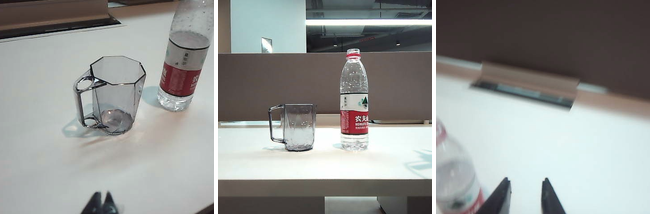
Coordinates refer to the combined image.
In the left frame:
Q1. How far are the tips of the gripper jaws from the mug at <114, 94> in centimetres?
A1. Measured at the fingertips, my distance to the mug at <114, 94> is 24.2 centimeters.

